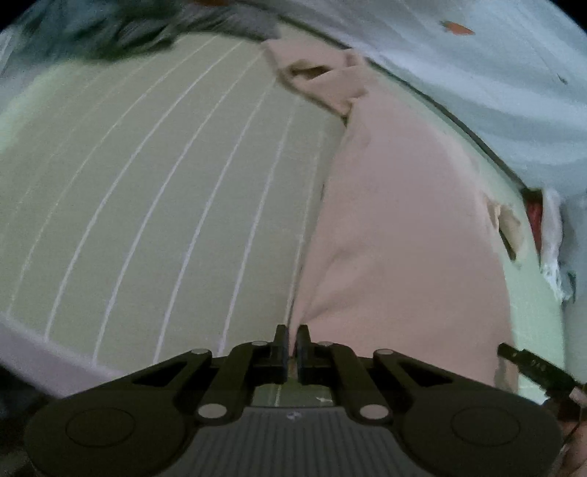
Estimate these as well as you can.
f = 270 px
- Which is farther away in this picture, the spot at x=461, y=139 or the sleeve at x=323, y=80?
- That would be the spot at x=461, y=139.
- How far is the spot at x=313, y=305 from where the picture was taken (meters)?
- Depth: 0.192 meters.
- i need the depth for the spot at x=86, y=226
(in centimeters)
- Its depth is about 14.9 centimeters.
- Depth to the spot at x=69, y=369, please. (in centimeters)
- 11.6 centimeters or so.
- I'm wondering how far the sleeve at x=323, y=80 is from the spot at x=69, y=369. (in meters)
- Estimated: 0.393 meters.
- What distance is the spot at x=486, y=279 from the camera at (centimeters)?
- The camera is 31.6 centimeters from the spot at x=486, y=279.
